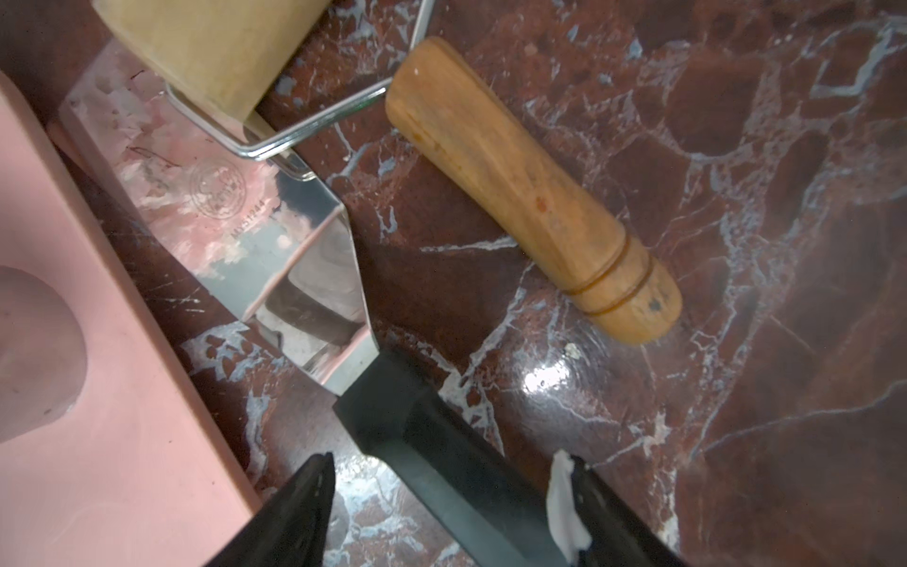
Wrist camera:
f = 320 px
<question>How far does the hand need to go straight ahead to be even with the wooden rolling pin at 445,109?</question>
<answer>4.5cm</answer>
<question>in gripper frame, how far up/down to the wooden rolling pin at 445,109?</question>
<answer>up by 8.9cm</answer>
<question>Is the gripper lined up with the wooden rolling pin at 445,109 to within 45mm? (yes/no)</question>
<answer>no</answer>
